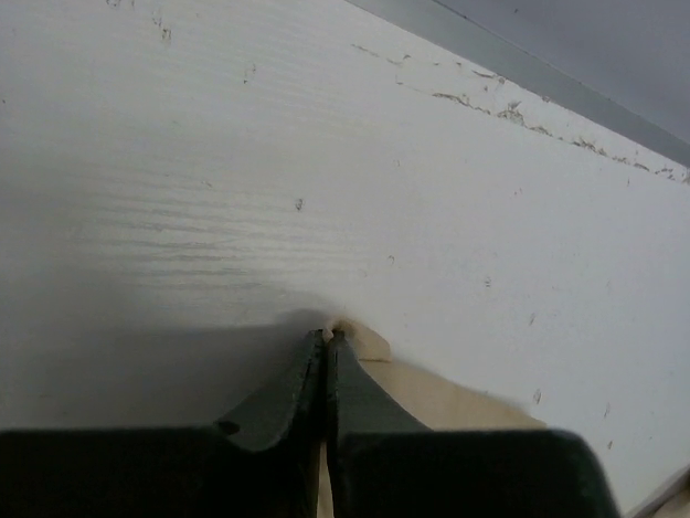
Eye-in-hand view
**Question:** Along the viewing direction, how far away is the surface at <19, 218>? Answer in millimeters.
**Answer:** 104 millimeters

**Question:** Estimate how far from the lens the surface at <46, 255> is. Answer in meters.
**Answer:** 0.108 meters

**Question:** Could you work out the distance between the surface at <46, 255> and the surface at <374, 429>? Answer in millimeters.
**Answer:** 92 millimeters

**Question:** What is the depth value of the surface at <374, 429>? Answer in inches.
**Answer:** 2.8 inches

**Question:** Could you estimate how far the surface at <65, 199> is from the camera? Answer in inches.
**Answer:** 4.3 inches

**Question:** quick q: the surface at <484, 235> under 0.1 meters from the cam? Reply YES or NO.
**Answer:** NO

